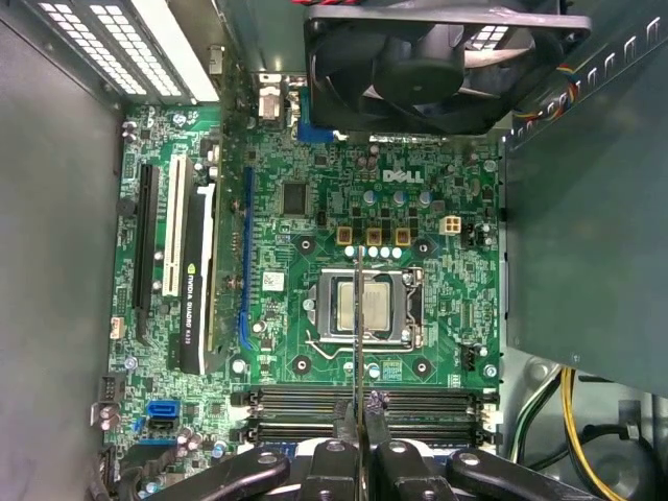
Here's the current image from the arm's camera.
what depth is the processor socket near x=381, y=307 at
10 inches.

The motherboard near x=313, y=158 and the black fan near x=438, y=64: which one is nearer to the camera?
the black fan

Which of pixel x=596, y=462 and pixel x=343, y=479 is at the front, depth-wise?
Pixel x=343, y=479 sits closer.

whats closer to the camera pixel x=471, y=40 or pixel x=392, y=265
Pixel x=471, y=40 is closest.

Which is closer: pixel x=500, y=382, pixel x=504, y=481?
pixel x=504, y=481

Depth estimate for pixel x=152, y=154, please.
About 10 inches from the camera.

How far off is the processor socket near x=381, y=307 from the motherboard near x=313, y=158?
Roughly 4 inches in a straight line.

